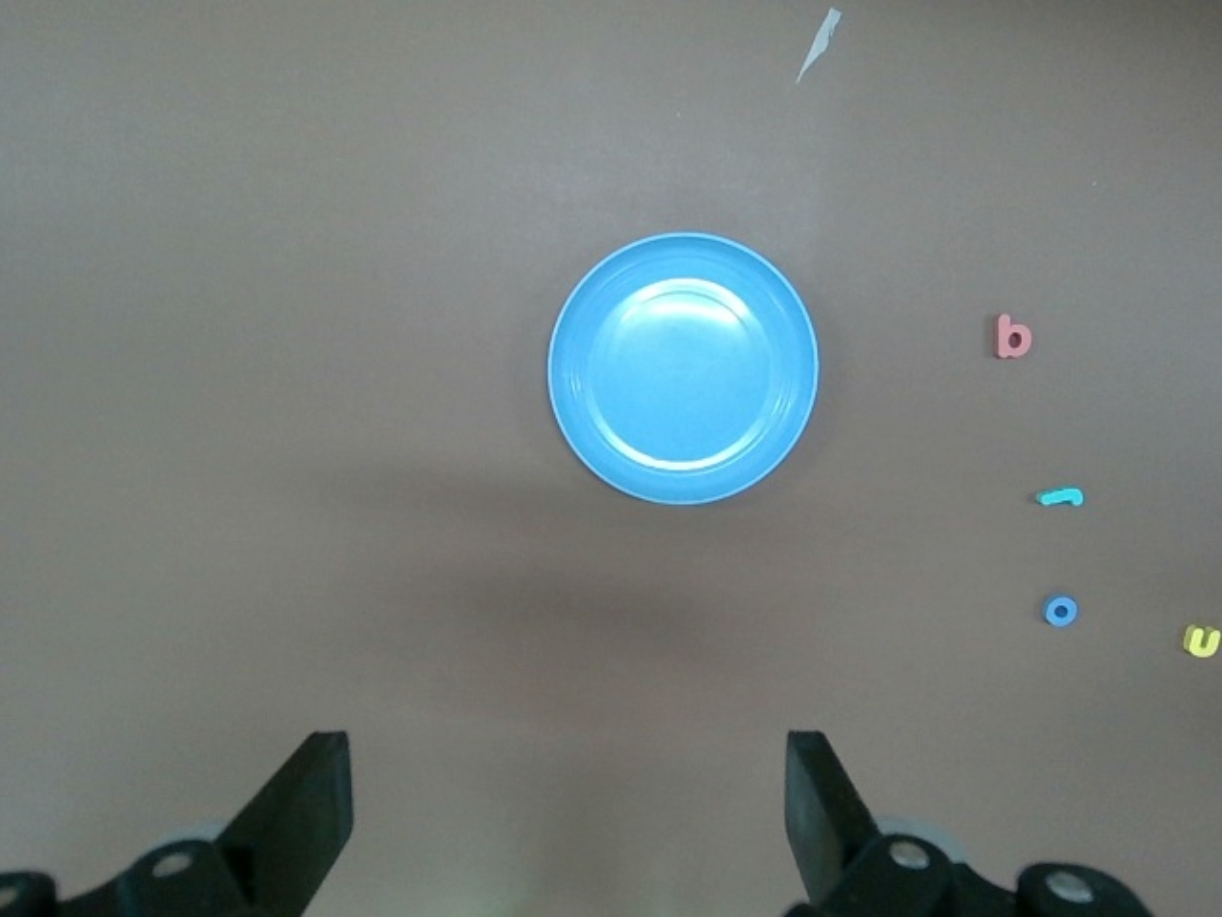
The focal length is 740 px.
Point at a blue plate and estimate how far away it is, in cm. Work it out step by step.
Pixel: (684, 352)
Edges: (548, 368), (818, 368)
Apparent span = 818 − 548 = 270 px
Actual span ≈ 19.7 cm
Depth = focal length × actual span / apparent span = 740 × 19.7 / 270 = 54.0 cm
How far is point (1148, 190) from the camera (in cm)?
54.3
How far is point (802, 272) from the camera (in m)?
0.552
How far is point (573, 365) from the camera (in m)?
0.547
